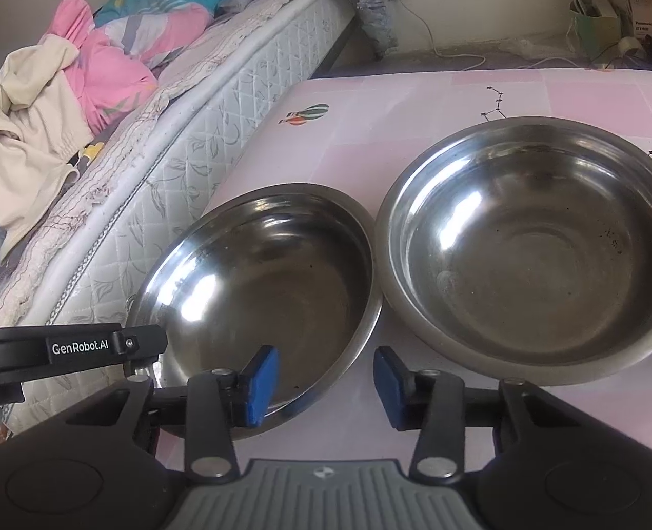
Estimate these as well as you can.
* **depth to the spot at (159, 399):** 0.082 meters
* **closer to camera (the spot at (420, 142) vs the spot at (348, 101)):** the spot at (420, 142)
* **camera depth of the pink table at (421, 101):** 0.348 meters
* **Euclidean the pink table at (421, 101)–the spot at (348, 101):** 0.083 meters
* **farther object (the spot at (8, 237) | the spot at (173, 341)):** the spot at (8, 237)
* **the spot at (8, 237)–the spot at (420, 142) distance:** 0.654 meters
